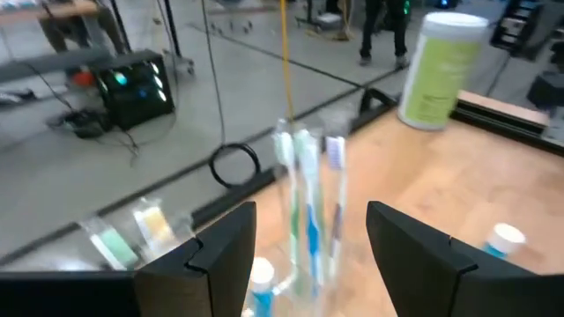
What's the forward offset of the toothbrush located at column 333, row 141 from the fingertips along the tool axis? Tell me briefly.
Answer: 14.8cm in the pointing direction.
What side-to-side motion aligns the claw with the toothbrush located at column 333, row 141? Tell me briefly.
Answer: Should be 3.3cm right.
